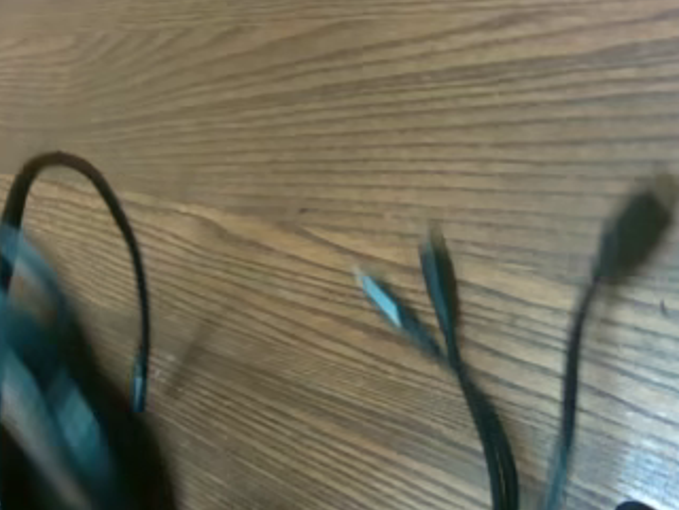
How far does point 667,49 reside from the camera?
283mm

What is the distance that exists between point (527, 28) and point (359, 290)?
0.458 ft

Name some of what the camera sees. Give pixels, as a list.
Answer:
- blurred cables (75, 432)

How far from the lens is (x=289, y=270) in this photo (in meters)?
0.339

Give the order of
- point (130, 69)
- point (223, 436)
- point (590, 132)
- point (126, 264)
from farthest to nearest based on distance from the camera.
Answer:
1. point (130, 69)
2. point (126, 264)
3. point (223, 436)
4. point (590, 132)

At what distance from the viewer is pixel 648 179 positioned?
10.54 inches

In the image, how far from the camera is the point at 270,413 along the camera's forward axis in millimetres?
315

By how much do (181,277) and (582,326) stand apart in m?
0.213

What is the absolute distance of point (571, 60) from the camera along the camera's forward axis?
303mm

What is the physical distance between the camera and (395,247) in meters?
0.313

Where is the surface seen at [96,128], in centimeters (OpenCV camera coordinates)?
(-17.1, -8.8, 47.5)

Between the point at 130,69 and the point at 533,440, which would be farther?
the point at 130,69

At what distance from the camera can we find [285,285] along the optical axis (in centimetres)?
33.8

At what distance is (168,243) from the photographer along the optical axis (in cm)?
39.2

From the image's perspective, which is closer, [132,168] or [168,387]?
[168,387]

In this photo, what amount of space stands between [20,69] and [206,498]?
16.73 inches

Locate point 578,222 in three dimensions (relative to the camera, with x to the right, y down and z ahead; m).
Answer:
(0.092, -0.012, 0.275)

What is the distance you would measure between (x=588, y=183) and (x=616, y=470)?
10.9 cm
